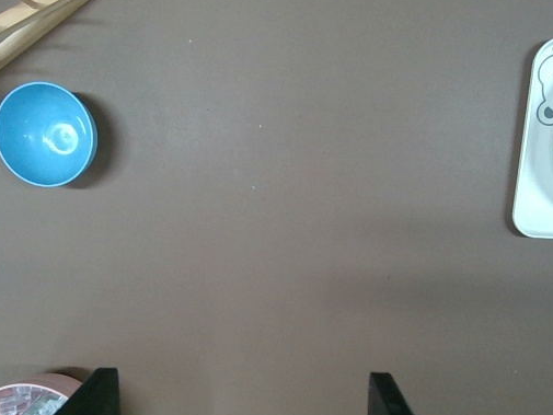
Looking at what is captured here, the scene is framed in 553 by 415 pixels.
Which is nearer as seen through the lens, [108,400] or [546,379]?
[108,400]

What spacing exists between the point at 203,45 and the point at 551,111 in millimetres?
486

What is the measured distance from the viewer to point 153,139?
2.004 feet

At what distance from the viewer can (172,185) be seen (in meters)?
0.62

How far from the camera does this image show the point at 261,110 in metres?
0.60

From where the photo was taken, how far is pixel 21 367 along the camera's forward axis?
25.67 inches

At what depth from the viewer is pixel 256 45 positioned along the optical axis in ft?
1.95

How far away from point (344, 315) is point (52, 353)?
0.46 meters

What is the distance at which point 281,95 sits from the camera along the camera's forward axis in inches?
23.61

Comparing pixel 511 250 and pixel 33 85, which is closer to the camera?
pixel 33 85

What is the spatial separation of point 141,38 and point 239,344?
46.2 cm

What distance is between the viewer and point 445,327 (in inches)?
24.59

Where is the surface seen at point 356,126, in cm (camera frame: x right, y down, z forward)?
(11.1, -11.2, 60.0)

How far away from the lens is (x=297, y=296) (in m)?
0.63

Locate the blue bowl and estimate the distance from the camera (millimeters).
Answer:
[45,134], 598 millimeters

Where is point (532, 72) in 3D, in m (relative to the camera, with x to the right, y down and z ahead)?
(0.346, -0.181, 0.585)

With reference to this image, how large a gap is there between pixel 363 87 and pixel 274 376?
1.460 ft

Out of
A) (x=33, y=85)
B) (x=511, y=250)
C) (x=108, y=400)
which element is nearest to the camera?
(x=108, y=400)
